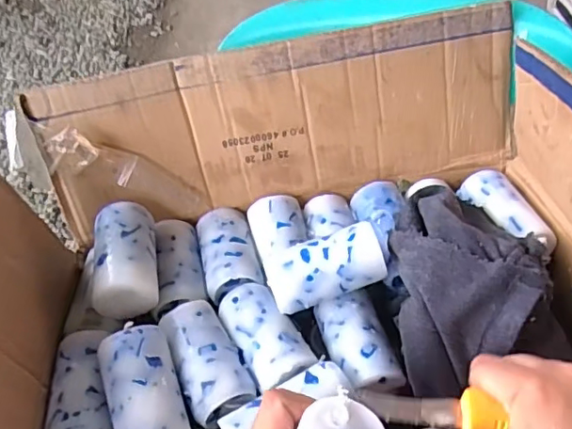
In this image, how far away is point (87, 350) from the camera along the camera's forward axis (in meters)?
0.440

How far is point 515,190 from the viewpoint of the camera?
1.631 feet

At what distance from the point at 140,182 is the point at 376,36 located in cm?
24.8

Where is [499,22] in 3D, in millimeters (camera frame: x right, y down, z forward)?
(184, -166, 467)

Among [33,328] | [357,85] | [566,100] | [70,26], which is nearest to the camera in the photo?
[566,100]

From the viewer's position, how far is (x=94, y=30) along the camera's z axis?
2.062 meters

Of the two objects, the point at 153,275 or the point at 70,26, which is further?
the point at 70,26

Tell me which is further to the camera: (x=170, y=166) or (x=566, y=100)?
(x=170, y=166)

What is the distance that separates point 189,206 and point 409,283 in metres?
0.221

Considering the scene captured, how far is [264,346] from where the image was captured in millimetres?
428

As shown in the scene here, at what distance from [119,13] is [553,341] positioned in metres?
2.086

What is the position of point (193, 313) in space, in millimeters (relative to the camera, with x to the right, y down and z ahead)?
(-75, 80, 452)

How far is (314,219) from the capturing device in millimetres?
524

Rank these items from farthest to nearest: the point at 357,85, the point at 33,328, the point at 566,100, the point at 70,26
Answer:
1. the point at 70,26
2. the point at 357,85
3. the point at 33,328
4. the point at 566,100

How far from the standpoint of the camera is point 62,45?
79.60 inches

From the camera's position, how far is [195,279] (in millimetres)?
489

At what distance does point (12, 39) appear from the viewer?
2.067m

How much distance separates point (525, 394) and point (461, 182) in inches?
11.16

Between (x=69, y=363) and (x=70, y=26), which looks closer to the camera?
(x=69, y=363)

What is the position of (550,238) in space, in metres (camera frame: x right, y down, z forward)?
(0.236, 0.021, 0.479)

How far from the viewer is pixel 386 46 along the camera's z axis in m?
0.475

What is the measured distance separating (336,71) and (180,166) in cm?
16.9

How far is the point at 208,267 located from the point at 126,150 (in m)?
0.127
